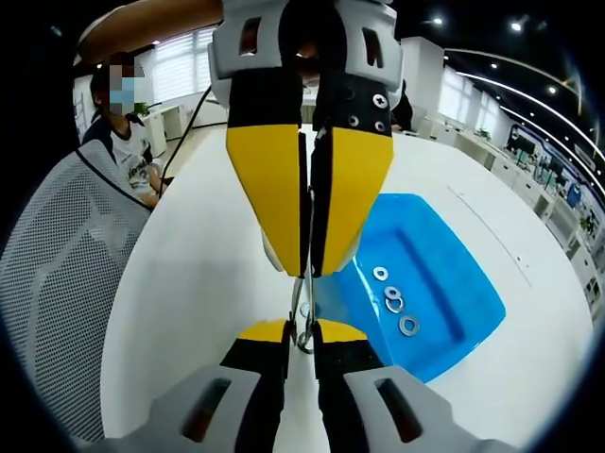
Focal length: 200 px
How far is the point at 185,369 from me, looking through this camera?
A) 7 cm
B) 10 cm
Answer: B
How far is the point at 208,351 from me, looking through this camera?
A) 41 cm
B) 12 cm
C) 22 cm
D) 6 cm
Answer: B
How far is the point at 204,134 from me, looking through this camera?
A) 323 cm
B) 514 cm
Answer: A
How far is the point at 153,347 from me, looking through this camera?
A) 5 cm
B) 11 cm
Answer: B
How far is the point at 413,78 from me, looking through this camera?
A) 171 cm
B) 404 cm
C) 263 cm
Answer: C
